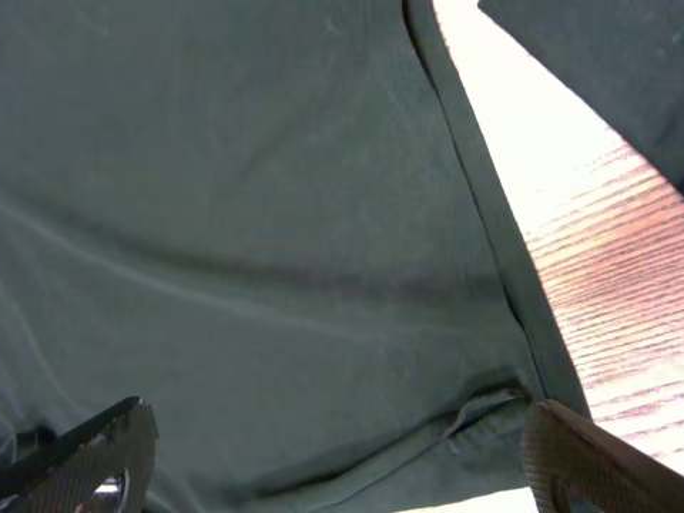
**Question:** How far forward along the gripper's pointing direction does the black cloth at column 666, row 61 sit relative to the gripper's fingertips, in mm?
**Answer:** Approx. 110 mm

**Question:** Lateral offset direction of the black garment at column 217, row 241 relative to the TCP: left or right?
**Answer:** Left

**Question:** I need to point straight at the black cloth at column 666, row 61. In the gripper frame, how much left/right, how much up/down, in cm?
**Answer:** Right 11.9 cm, up 6.6 cm

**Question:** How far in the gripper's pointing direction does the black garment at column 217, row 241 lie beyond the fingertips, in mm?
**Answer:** Approx. 185 mm

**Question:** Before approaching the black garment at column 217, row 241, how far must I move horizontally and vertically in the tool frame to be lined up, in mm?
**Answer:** Left 74 mm, down 37 mm

